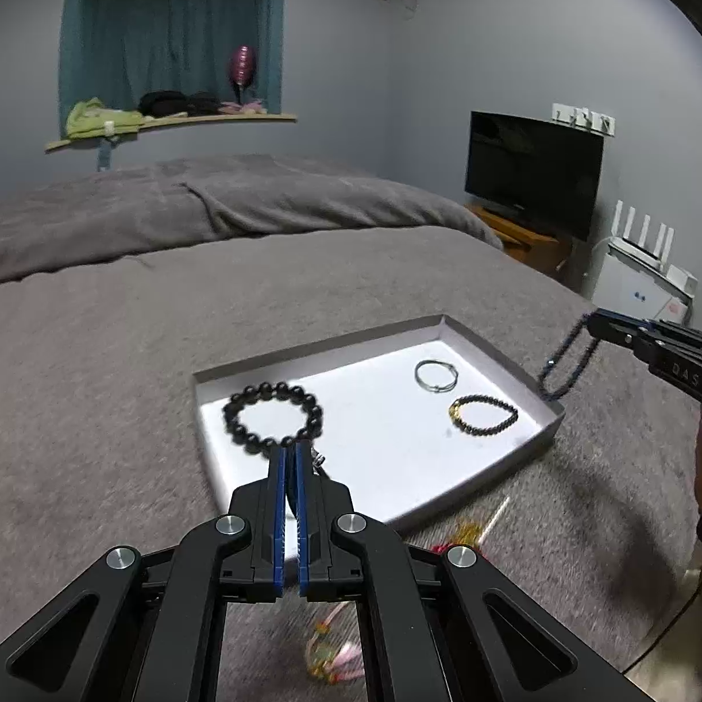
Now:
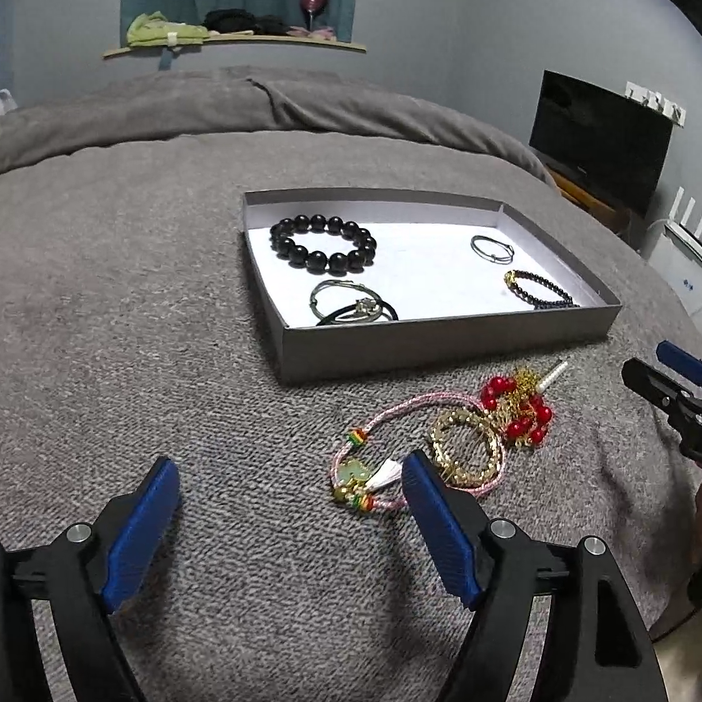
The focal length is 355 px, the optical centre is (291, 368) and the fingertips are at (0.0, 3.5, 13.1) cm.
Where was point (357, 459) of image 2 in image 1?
[323, 643]
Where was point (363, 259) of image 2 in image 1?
[311, 435]
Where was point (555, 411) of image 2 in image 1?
[496, 552]
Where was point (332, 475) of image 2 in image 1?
[306, 658]
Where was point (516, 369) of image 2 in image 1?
[458, 525]
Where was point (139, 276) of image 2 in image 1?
[112, 473]
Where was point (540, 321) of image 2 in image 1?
[477, 481]
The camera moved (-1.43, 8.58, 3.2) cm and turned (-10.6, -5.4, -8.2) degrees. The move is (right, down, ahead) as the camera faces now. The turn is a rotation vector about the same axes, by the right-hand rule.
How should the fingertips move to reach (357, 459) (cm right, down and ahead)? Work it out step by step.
Same point in image 1: (323, 643)
Lens distortion: too large to triangulate
Depth by eye ≈ 14.6 cm
Right of the camera ≈ 2.8 cm
Down from the camera ≈ 3.9 cm
Offset = (right, down, depth) - fingertips = (2.8, 3.9, 14.6) - (0.0, 3.5, 13.1) = (2.8, 0.4, 1.5) cm
Would closing now pinch that exact spot? maybe
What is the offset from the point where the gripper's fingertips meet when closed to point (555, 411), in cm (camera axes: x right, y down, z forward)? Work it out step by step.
Same point in image 1: (496, 552)
Lens distortion: too large to triangulate
Depth by eye ≈ 16.9 cm
Right of the camera ≈ 15.8 cm
Down from the camera ≈ 2.6 cm
Offset = (right, down, depth) - fingertips = (15.8, 2.6, 16.9) - (0.0, 3.5, 13.1) = (15.8, -0.9, 3.8) cm
Would closing now pinch that exact spot? no
